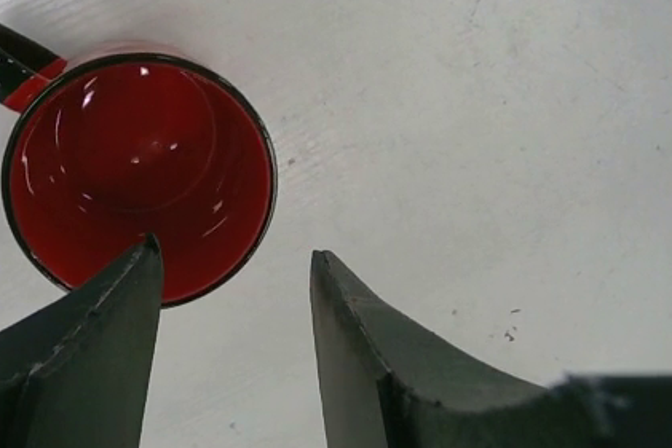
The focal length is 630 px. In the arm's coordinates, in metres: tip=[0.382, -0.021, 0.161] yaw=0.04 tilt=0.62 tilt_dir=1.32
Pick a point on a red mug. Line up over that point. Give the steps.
Red mug: at (134, 142)
Going straight down, the gripper lands at: (184, 134)
Gap right in the image ≈ -0.022 m
Gap up in the image ≈ -0.003 m
Image right, in the arm's axes = (cos(yaw), sin(yaw)) = (cos(0.04), sin(0.04)) = (0.999, 0.040)
Image up, in the arm's axes = (-sin(yaw), cos(yaw)) = (-0.040, 0.999)
Move = gap right × image right + gap up × image up = -0.022 × (0.999, 0.040) + (-0.003) × (-0.040, 0.999) = (-0.022, -0.004) m
Target = tip + move = (0.382, -0.021) + (-0.022, -0.004) = (0.360, -0.025) m
Length of the move = √((-0.022)² + (-0.004)²) = 0.022 m
Lined up to begin with (within 0.02 m)? 0.022 ≥ 0.02, so no
